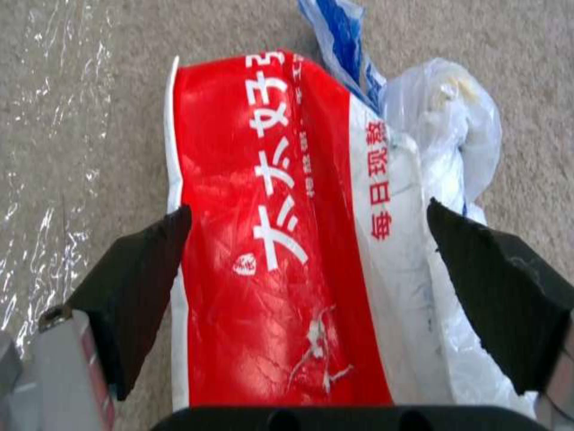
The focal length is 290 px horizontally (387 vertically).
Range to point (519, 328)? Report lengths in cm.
8 cm
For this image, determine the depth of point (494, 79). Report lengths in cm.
22 cm
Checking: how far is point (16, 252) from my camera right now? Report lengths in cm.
12 cm
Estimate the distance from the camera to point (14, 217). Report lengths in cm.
13 cm
